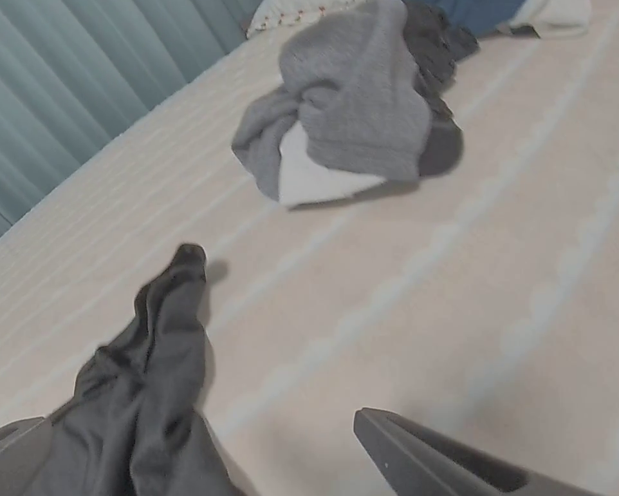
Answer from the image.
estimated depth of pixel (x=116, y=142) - 87cm.
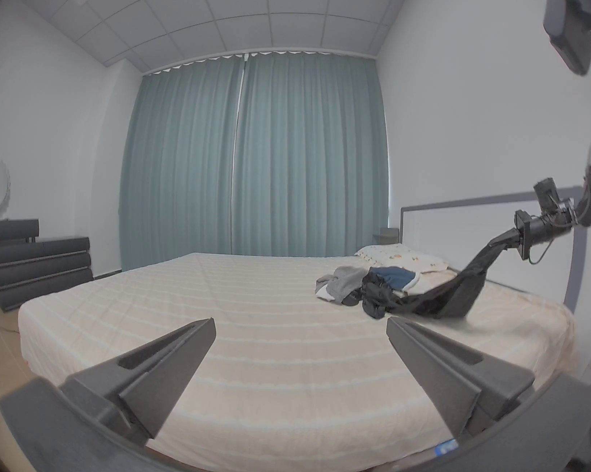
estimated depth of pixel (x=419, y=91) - 113cm.
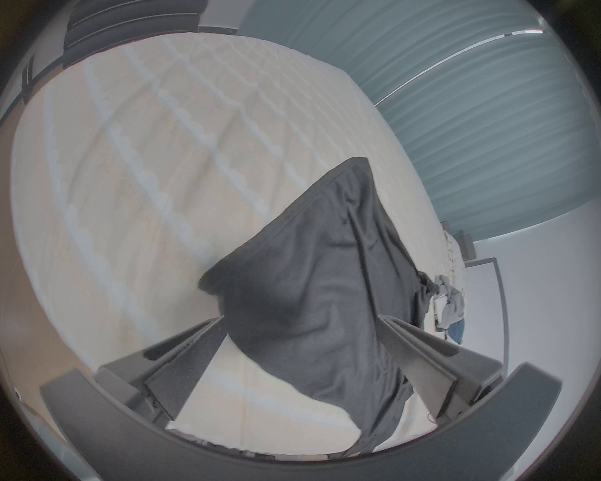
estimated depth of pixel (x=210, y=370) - 10cm.
